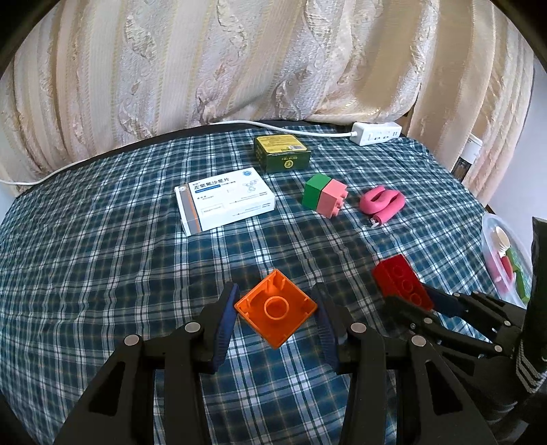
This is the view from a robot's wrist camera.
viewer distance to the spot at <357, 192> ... 272 mm
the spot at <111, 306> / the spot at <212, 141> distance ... 313 mm
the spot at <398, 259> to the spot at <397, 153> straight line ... 328 mm
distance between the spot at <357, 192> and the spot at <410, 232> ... 92 mm
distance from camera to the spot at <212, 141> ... 347 mm
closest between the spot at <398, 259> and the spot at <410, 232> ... The spot at <398, 259>
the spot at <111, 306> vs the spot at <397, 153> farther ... The spot at <397, 153>
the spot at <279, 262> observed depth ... 191 mm
